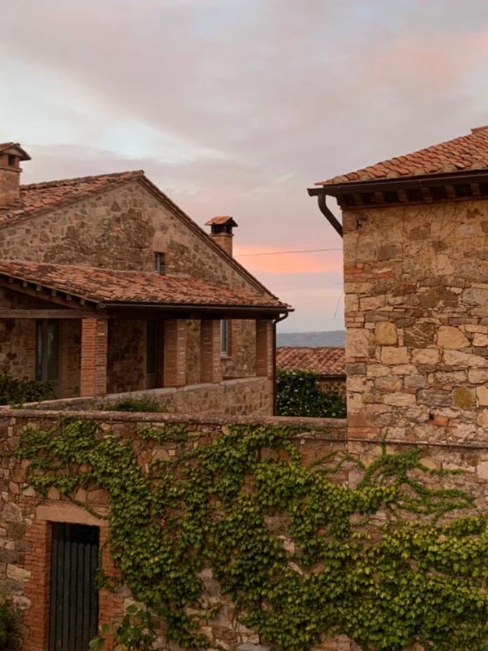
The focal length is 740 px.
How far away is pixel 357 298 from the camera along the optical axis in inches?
341

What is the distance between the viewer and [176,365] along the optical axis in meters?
17.4

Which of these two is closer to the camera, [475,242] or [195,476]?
[475,242]

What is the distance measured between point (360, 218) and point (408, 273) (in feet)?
2.90

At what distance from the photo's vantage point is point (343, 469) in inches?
343

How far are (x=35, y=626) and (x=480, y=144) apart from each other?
8.99 meters

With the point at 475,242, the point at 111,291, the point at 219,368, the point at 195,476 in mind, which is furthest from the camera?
the point at 219,368

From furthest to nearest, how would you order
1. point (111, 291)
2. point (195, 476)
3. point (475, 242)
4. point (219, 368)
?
point (219, 368) → point (111, 291) → point (195, 476) → point (475, 242)

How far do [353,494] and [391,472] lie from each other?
513 millimetres

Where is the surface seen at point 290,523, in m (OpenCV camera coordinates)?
(0.56, 2.32, 9.01)

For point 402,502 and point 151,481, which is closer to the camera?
point 402,502

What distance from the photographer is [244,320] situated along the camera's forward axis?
74.0 ft

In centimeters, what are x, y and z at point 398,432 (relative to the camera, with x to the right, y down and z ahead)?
(176, 120, 841)

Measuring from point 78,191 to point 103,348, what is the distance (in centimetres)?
526

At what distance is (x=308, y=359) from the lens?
2439 centimetres

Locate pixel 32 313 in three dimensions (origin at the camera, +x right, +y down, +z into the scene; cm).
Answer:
(-417, -27, 1492)

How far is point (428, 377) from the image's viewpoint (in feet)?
27.1

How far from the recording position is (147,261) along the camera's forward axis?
19817 mm

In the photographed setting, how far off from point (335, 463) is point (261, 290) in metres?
15.7

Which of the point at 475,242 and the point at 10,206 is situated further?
the point at 10,206

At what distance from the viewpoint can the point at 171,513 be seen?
9.79 meters

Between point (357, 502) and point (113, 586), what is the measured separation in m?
3.71

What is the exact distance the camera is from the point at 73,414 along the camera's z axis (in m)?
10.5
